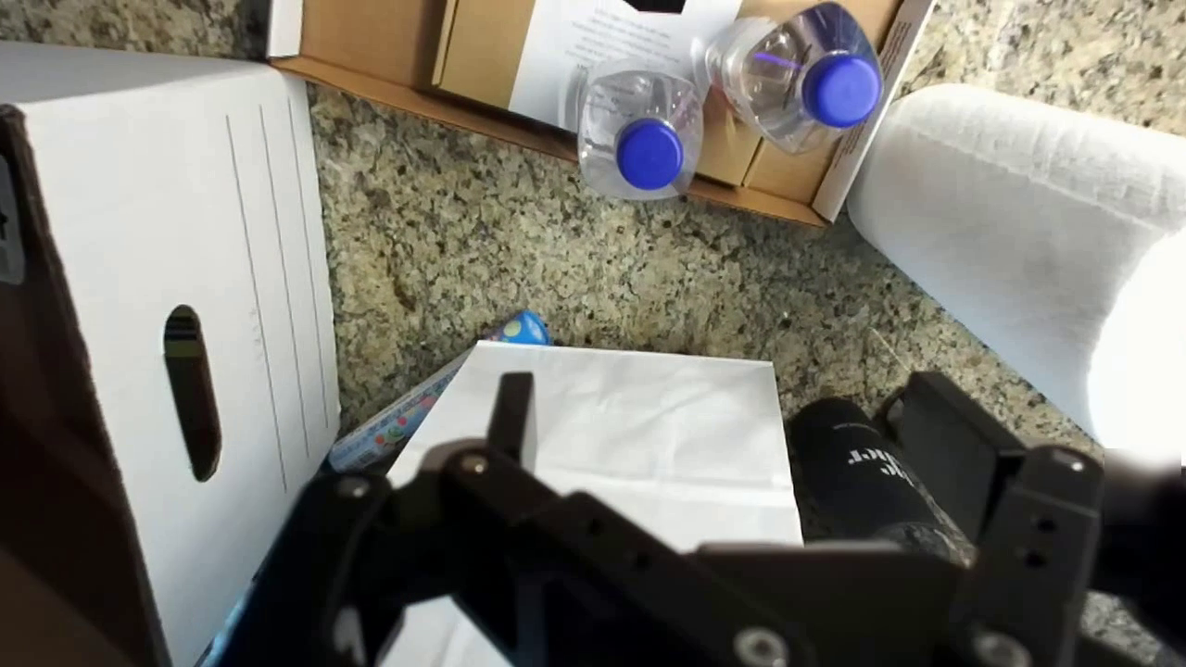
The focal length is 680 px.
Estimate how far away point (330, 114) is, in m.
0.491
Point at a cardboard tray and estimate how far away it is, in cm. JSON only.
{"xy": [371, 84], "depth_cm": 46.4}
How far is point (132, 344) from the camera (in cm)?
30.9
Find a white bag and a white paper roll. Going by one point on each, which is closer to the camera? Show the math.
White bag: at (667, 433), depth ≈ 43.2 cm
White paper roll: at (1001, 231), depth ≈ 33.2 cm
Compare the depths: 33.2 < 43.2
Answer: white paper roll
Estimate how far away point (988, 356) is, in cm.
59.5
